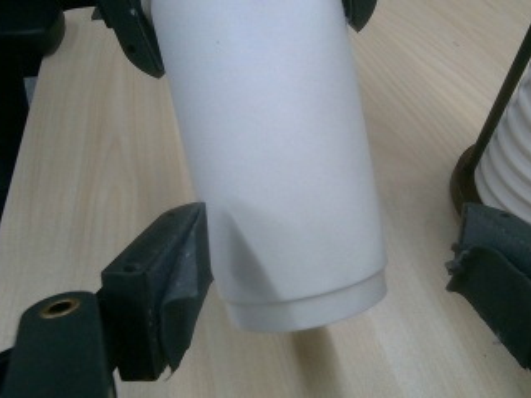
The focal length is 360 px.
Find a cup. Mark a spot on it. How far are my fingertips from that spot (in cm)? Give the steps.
Where the fingertips would meet: pixel (328, 220), depth ≈ 11.2 cm
Cup: pixel (281, 148), depth ≈ 9.8 cm
Ahead = object depth − fingertip depth = 9.8 − 11.2 = -1.4 cm
Right of the fingertips ≈ -1.4 cm
Down from the fingertips ≈ -2.0 cm
Distance = √(ahead² + right² + down²) = √((-1.4)² + (-1.4)² + (-2.0)²) = 2.8 cm
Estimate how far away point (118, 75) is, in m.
0.321
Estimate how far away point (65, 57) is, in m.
0.341
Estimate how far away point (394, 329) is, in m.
0.180
